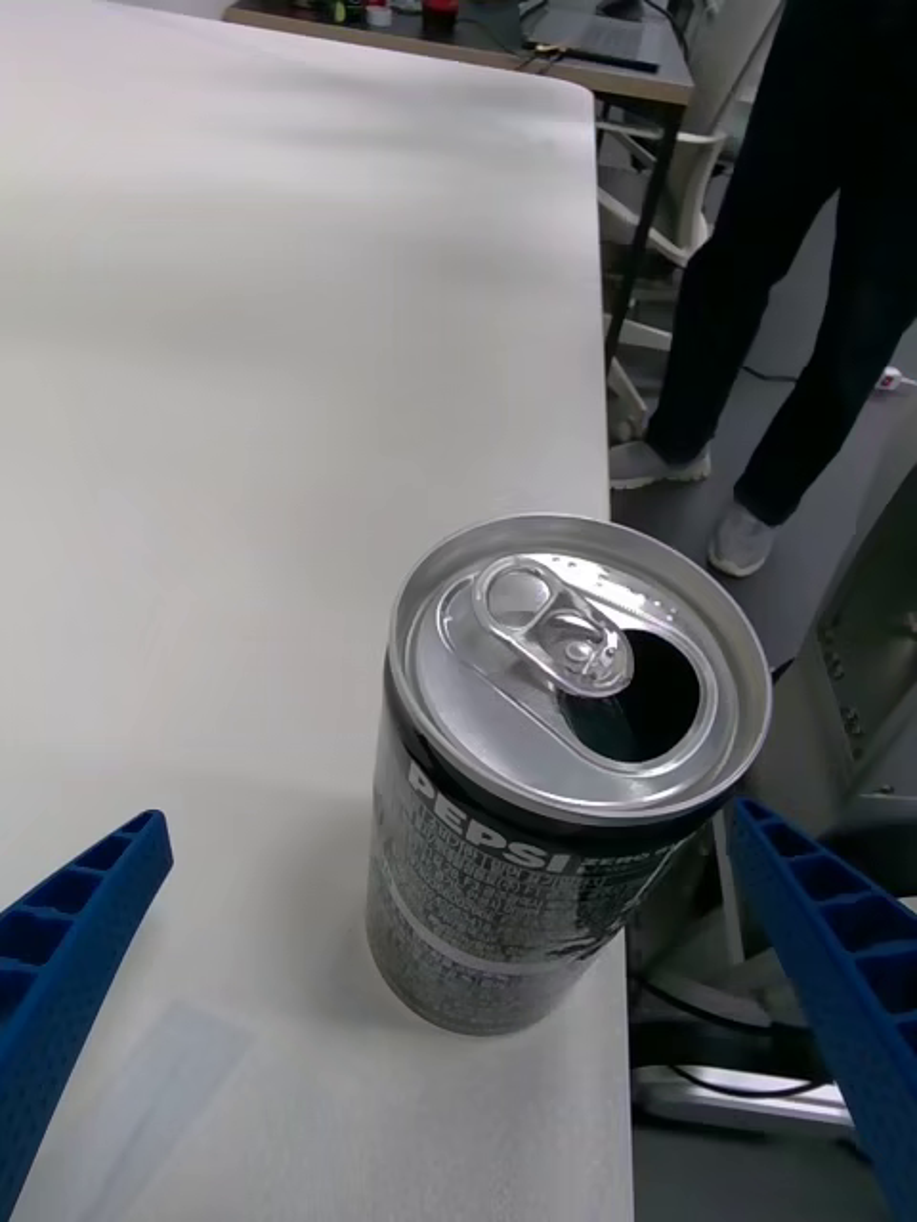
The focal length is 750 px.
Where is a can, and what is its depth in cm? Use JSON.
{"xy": [566, 764], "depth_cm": 9.2}
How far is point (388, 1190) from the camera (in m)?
0.14
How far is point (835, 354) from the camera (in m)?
1.20
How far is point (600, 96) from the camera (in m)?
1.30
